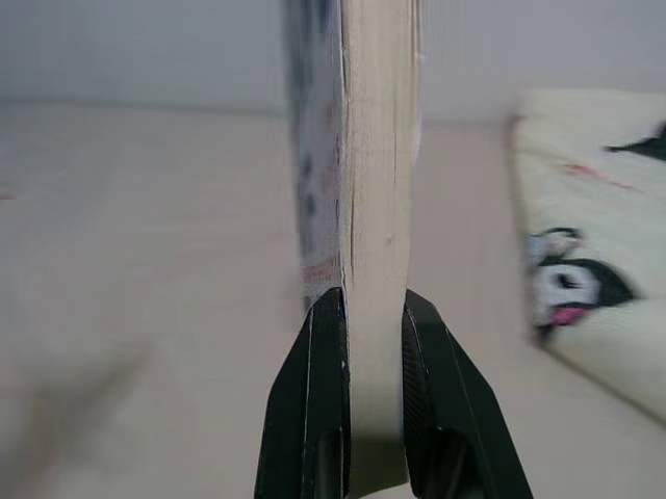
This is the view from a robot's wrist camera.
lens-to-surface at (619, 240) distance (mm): 505
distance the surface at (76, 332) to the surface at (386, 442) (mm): 534
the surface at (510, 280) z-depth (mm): 537
